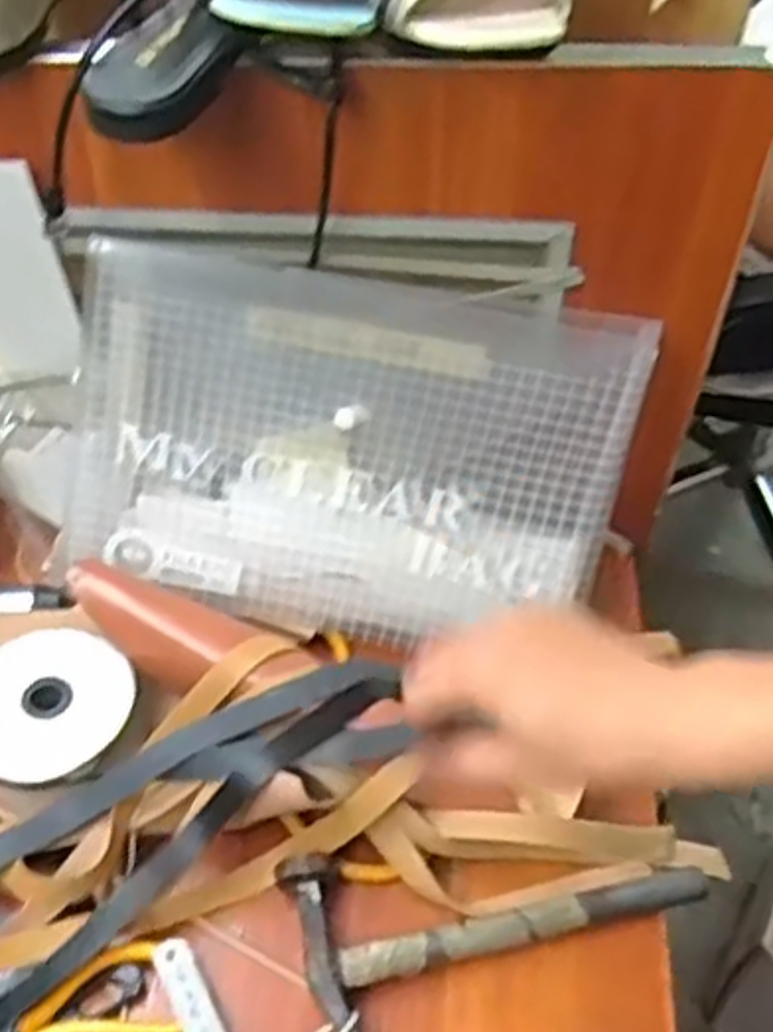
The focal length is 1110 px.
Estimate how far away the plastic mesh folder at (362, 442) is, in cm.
68.2
